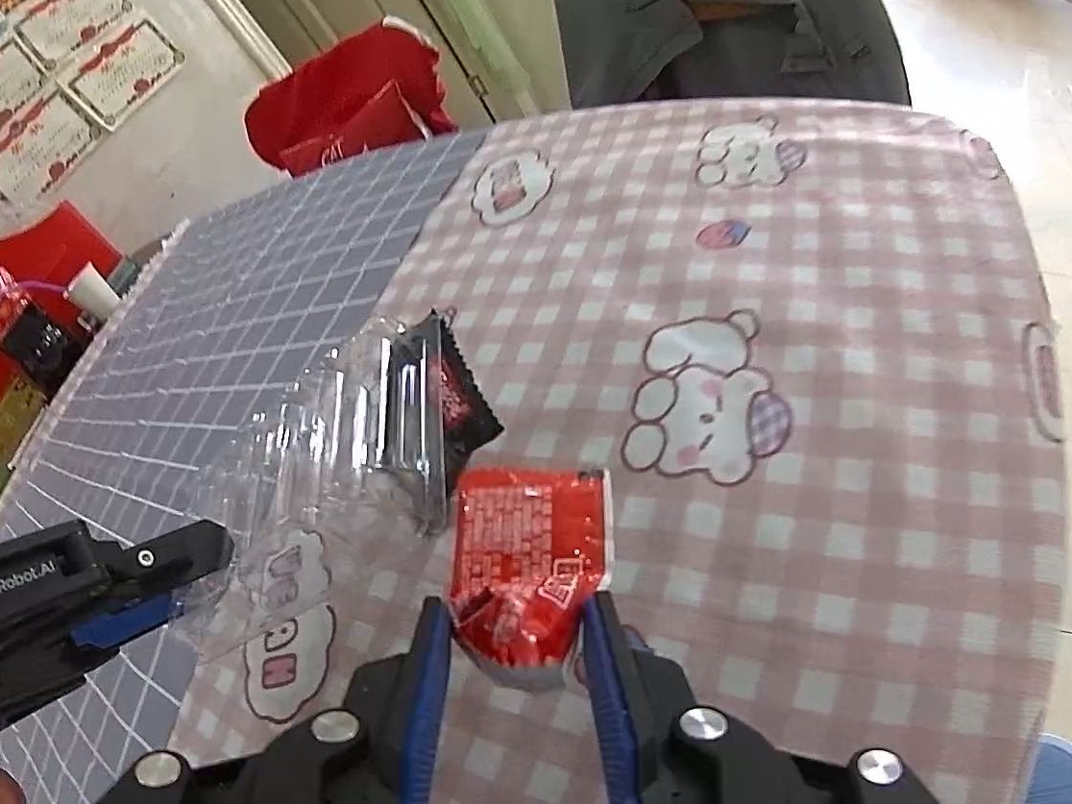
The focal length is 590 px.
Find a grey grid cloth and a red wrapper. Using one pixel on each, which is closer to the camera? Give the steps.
Grey grid cloth: at (263, 283), depth ≈ 46.9 cm
Red wrapper: at (535, 540), depth ≈ 13.7 cm
Depths: 13.7 < 46.9
Closer to the camera: red wrapper
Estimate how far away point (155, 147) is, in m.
1.010
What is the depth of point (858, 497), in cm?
16.8
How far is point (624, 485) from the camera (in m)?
0.211
